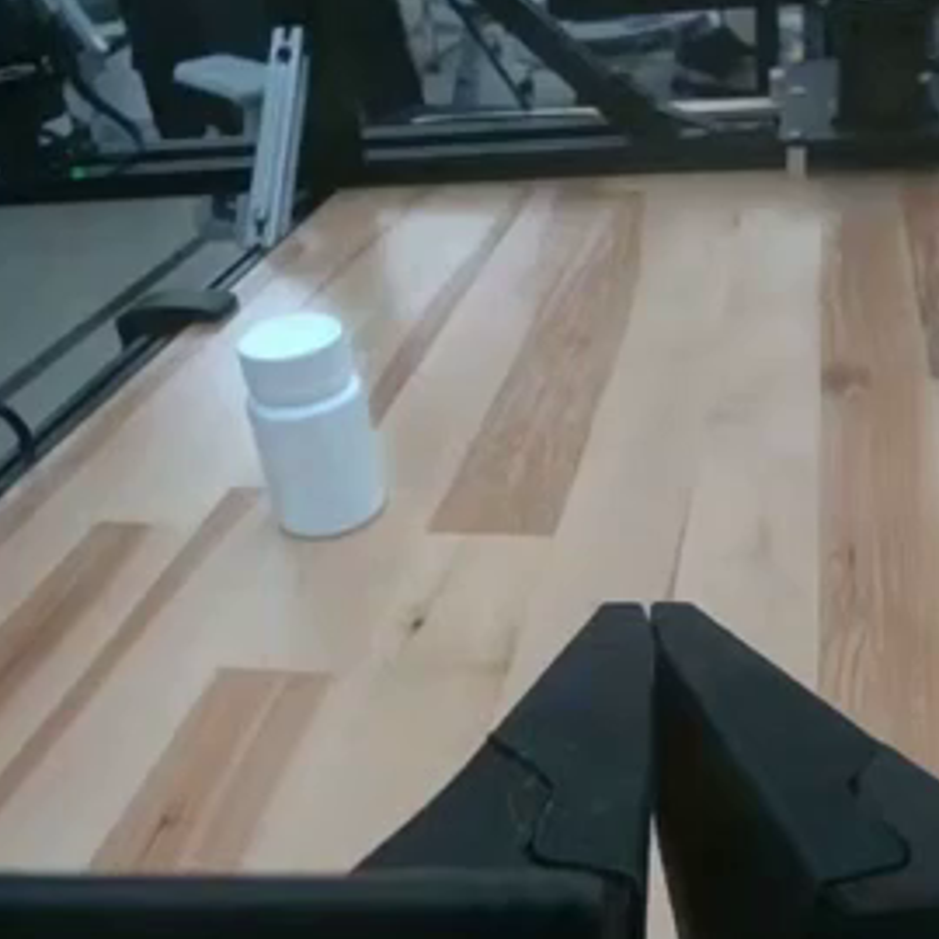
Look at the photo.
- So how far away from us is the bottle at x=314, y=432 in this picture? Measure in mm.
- 380 mm
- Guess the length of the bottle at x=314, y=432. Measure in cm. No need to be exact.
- 8 cm
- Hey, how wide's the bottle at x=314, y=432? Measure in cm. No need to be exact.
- 4 cm
